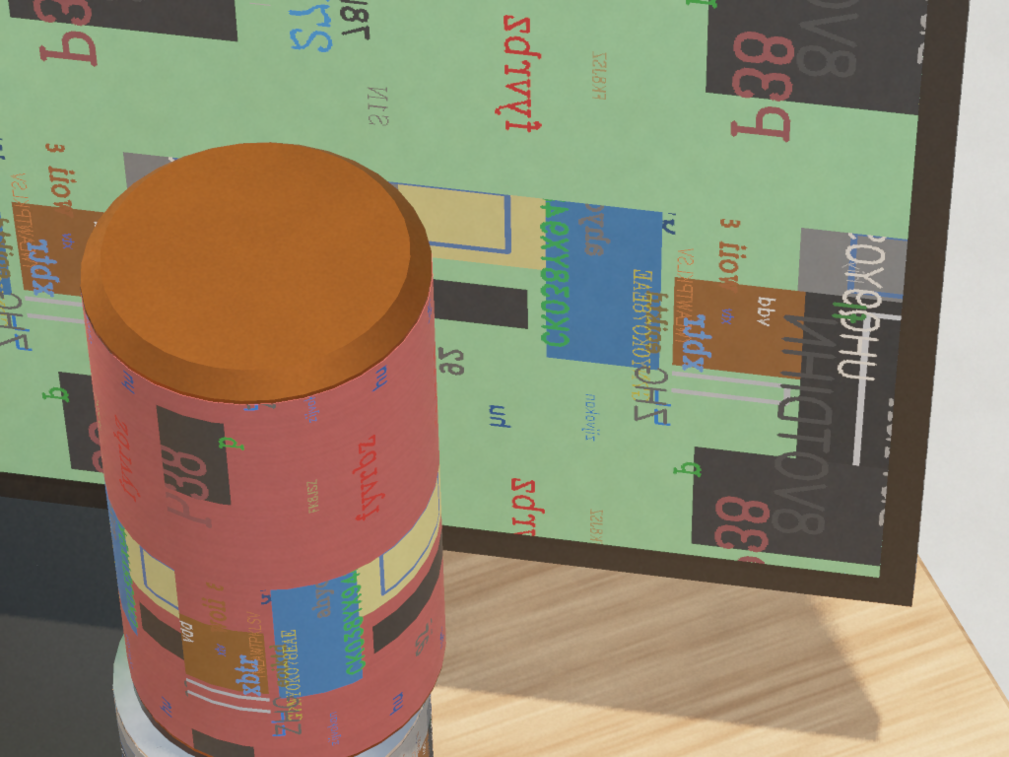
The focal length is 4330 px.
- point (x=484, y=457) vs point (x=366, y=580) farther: Point (x=484, y=457)
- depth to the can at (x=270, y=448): 0.80 meters
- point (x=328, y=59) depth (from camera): 0.99 meters
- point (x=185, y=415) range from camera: 0.80 meters
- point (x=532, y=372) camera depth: 1.06 meters
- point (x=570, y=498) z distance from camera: 1.10 meters
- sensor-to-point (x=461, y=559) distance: 1.21 meters
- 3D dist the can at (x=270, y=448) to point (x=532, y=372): 0.27 meters
